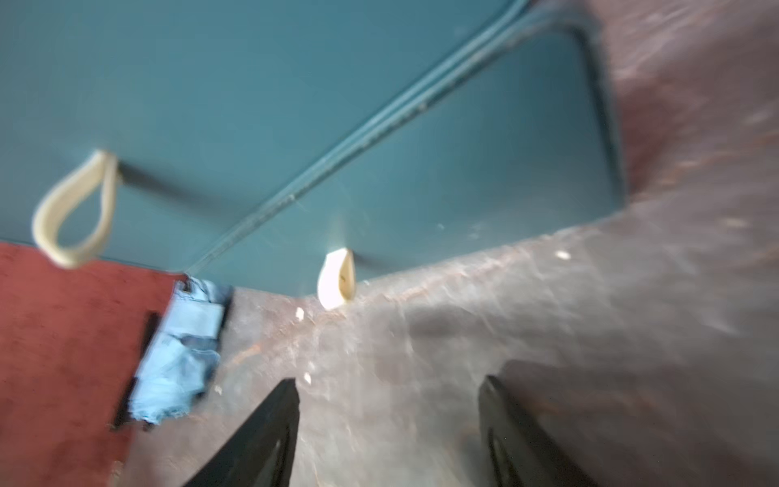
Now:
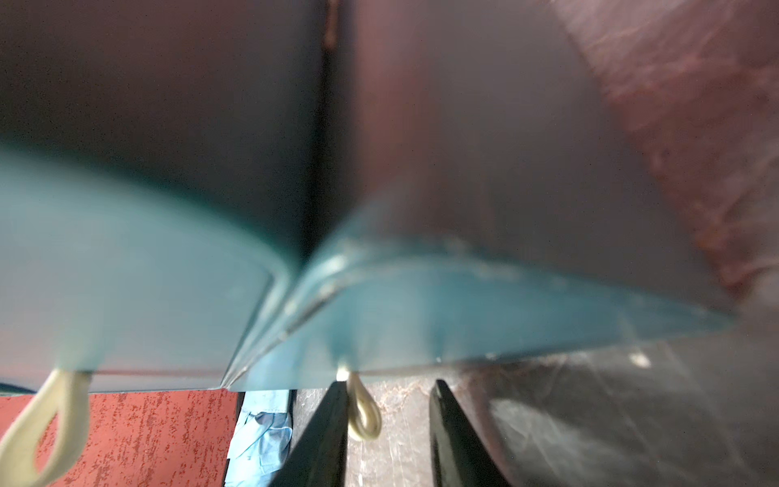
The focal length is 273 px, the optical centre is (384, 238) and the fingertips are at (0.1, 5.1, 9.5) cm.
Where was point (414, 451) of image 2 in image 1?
[370, 342]
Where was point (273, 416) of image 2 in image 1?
[199, 339]
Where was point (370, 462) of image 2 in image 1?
[320, 360]
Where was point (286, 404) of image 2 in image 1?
[215, 329]
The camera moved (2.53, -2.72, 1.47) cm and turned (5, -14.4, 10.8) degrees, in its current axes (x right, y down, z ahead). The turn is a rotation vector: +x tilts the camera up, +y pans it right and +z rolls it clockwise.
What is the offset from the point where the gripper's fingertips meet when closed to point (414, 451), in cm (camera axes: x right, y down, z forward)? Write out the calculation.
In image 1: (370, 342)
Lens distortion: small
With the camera's turn undone = (370, 342) rotated by (-5, 14.4, -10.8) degrees = (464, 368)
Shift in y = 368 - 451 = -83 px
Pixels from centre = 368 - 238 = 130 px
Depth = (focal length * move down - pixels from centre * move ahead) / shift = (273 * (-2.72) - 130 * 1.47) / (-83) = (-742.56 - 191.1) / (-83) = -933.66 / (-83) = 11.2 cm
Right of the camera ~ 1.2 cm
Down from the camera ~ 8.1 cm
Offset = (right, down, depth) - fingertips = (1.2, 8.1, 11.2) - (0.1, 5.1, 9.5) = (1.1, 3.0, 1.7) cm
Would closing now pinch that exact spot? no
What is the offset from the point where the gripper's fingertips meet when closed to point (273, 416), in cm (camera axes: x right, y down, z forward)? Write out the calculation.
In image 1: (199, 339)
Lens distortion: small, but non-square pixels can throw off triangulation
Estimated depth ~ 29.1 cm
Right of the camera ~ -11.9 cm
Down from the camera ~ 17.7 cm
Offset = (right, down, depth) - fingertips = (-11.9, 17.7, 29.1) - (0.1, 5.1, 9.5) = (-12.0, 12.6, 19.6) cm
Would closing now pinch that exact spot? no
